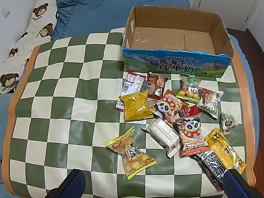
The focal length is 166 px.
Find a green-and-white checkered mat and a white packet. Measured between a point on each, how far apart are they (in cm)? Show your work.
Green-and-white checkered mat: pixel (66, 111), depth ≈ 33.7 cm
White packet: pixel (162, 134), depth ≈ 33.8 cm
Gap in the image plane ≈ 22.0 cm
Depth gap = 33.8 - 33.7 = 0.1 cm
Straight-line distance = √(gap in the image plane² + depth gap²) = √(22.0² + 0.1²) = 22.0 cm
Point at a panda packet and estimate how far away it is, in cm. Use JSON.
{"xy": [191, 135], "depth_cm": 34.2}
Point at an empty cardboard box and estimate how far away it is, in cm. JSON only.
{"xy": [177, 67], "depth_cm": 39.6}
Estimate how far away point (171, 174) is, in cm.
32.4
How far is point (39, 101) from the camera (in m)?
0.34
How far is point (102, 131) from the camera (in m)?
0.34
